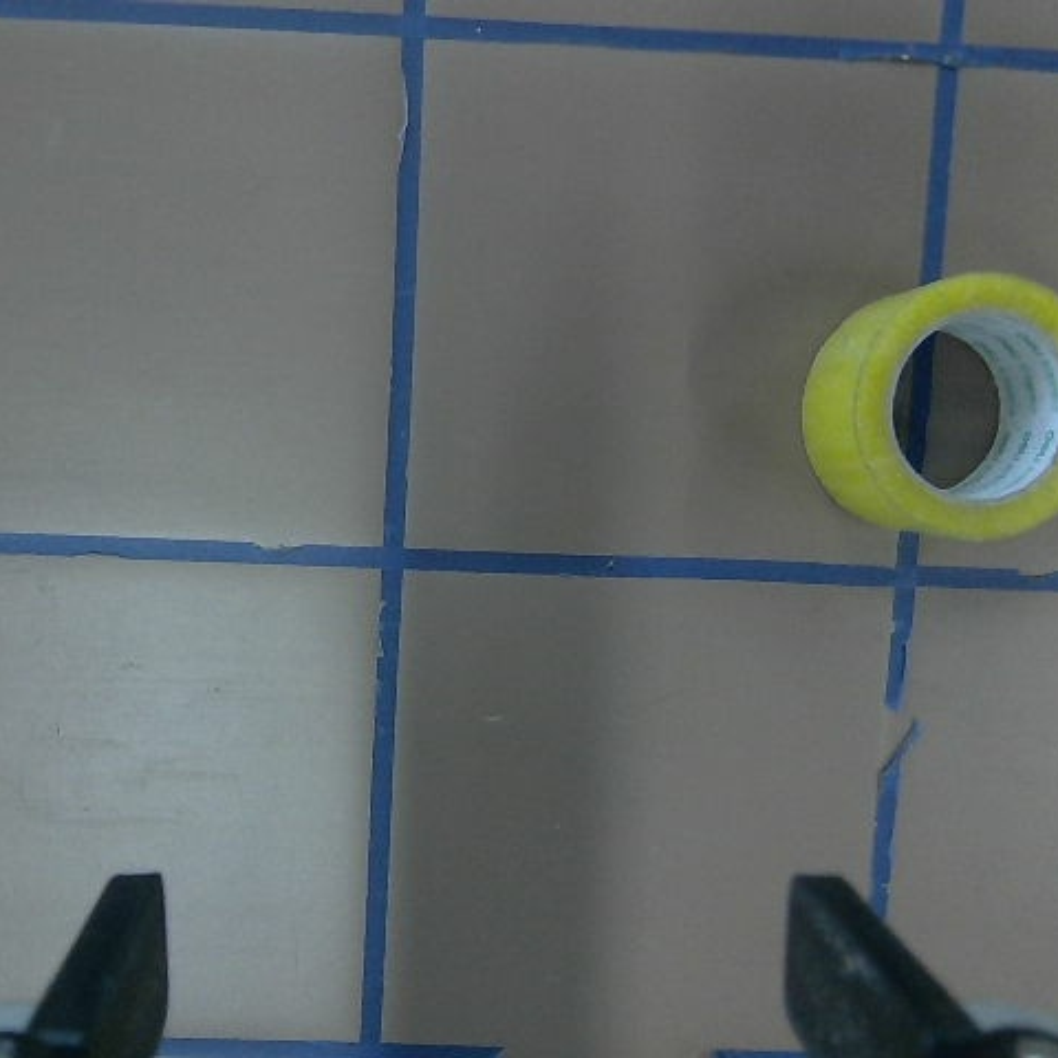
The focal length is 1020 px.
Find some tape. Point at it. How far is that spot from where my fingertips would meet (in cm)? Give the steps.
Where the fingertips would meet: at (468, 899), depth ≈ 16.0 cm
Tape: at (845, 406), depth ≈ 43.3 cm
Forward = object depth - fingertip depth = 43.3 - 16.0 = 27.3 cm
Right of the fingertips ≈ 18.1 cm
Down from the fingertips ≈ -11.1 cm
Total distance = √(forward² + right² + down²) = √(27.3² + 18.1² + (-11.1)²) = 34.6 cm
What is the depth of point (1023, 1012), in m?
0.499
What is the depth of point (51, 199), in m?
0.459
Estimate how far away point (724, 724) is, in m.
0.485
